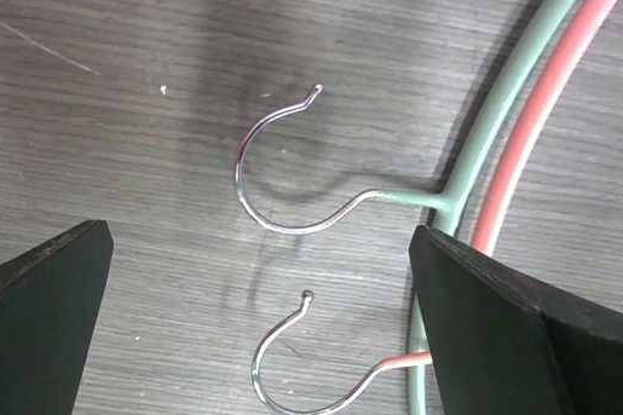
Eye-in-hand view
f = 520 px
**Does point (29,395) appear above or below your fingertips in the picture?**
Point (29,395) appears below the fingertips in the picture.

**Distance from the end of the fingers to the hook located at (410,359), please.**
From the fingertips, the distance to the hook located at (410,359) comes to 4.6 inches.

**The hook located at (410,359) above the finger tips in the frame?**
No.

